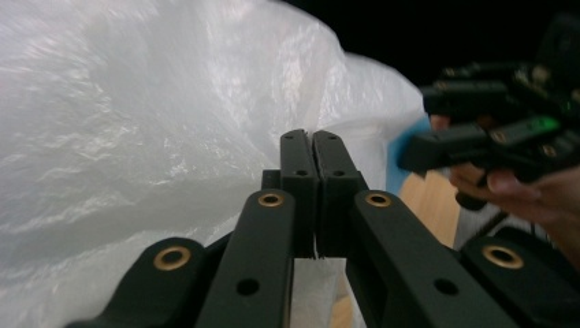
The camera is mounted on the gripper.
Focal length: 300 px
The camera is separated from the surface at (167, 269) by 0.05 m.
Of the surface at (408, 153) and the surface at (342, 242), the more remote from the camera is the surface at (408, 153).
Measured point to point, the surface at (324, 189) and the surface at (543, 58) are 0.18 m apart.
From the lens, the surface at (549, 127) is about 0.16 m away.
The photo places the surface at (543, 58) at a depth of 0.17 m.
